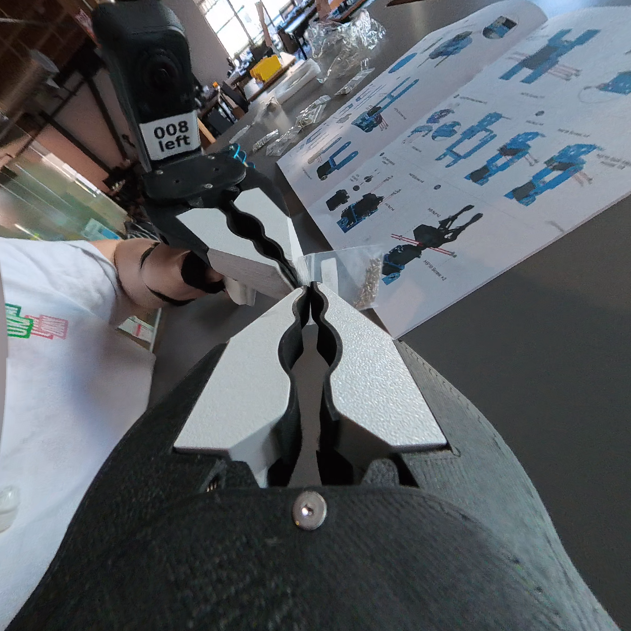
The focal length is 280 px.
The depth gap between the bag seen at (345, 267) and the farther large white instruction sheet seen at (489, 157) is 2.4 in.
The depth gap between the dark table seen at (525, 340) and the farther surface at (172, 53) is 0.9 in.
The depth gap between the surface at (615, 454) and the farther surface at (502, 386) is 1.2 in.
